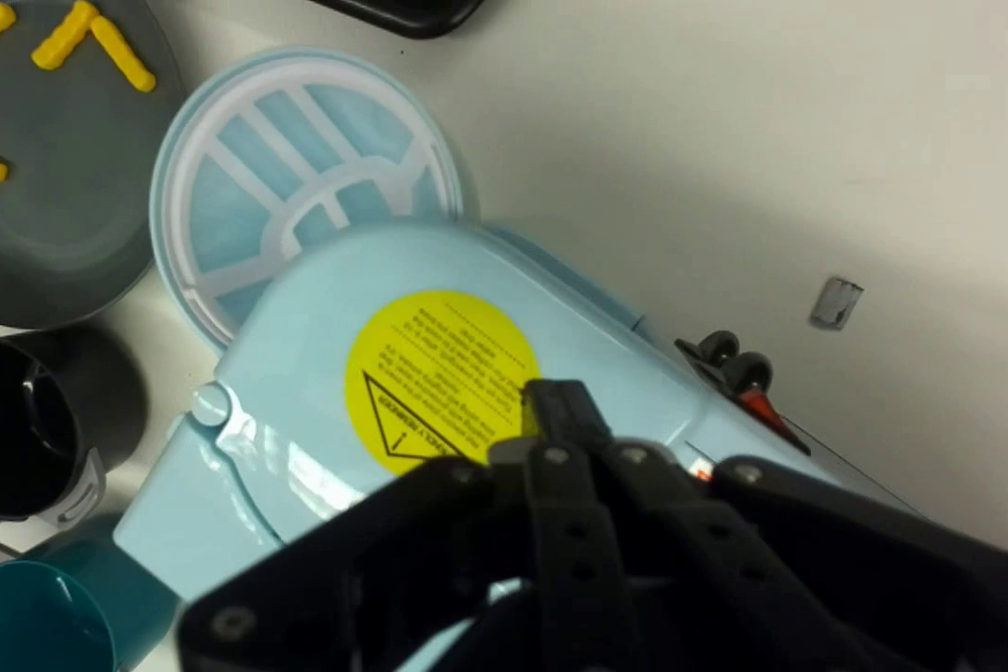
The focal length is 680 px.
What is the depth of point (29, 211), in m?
0.48
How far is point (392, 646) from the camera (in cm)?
10.5
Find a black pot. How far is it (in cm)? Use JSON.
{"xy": [106, 393], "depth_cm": 44.6}
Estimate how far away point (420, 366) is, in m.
0.22
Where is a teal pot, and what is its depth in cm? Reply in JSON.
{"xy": [124, 588], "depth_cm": 45.3}
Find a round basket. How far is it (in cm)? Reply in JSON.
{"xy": [311, 117], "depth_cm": 25.1}
